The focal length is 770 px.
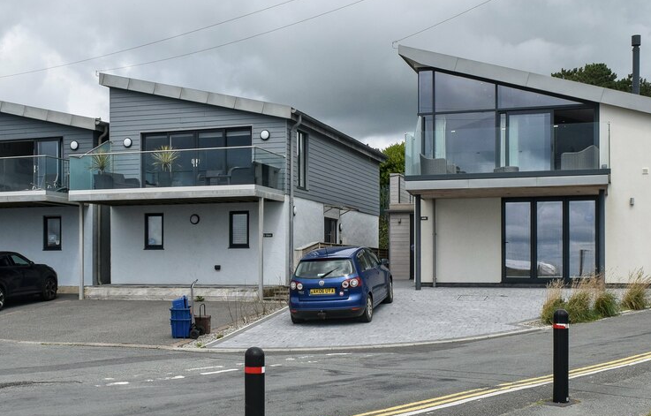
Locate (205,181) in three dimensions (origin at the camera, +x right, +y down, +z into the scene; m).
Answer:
(-3.56, -0.78, 22.75)

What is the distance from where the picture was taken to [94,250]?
86.1 ft

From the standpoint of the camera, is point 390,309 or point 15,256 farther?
point 15,256

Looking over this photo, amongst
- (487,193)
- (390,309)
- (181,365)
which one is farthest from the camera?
(487,193)

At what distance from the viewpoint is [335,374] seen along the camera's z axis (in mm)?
11154

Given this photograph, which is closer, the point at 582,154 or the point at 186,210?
the point at 582,154

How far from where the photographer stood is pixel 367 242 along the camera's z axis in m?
33.5

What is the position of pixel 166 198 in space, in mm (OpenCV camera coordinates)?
(-4782, -291, 23063)

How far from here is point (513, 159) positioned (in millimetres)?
21396

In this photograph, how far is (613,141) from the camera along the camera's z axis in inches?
870

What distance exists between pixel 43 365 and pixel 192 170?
34.6 feet

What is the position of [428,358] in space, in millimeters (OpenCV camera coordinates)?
(1695, 2463, 12539)

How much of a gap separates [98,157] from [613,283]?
15.8 m

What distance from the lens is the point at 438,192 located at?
2245 centimetres

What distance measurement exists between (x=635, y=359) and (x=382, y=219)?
31181mm

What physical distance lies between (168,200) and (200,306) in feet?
12.9

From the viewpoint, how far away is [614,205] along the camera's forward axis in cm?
2208

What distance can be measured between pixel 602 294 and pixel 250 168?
10447 mm

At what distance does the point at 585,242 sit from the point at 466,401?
1468 centimetres

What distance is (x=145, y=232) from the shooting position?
2559 cm

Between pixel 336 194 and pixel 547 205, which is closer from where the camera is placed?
pixel 547 205

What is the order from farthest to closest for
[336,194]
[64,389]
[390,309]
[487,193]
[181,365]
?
[336,194]
[487,193]
[390,309]
[181,365]
[64,389]

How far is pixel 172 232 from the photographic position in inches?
994
